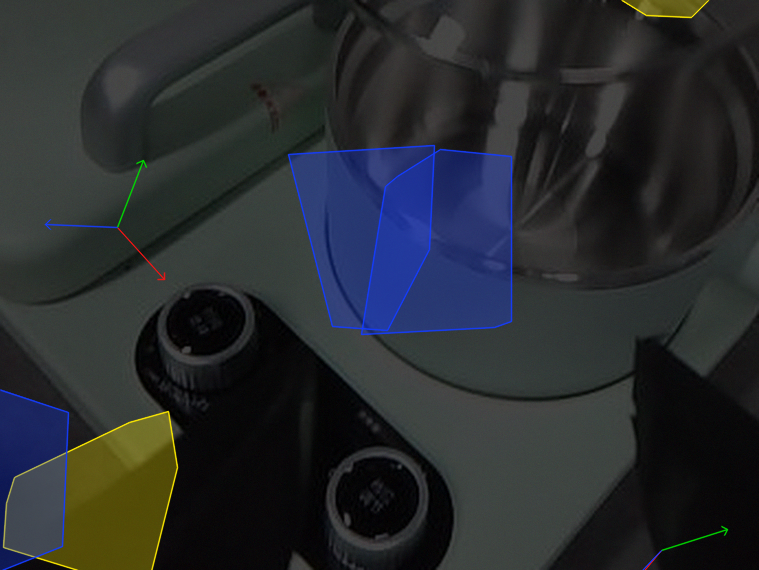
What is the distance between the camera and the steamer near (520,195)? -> Looks like 37.4 cm.
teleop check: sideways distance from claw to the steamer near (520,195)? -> Close to 1.8 cm to the right.
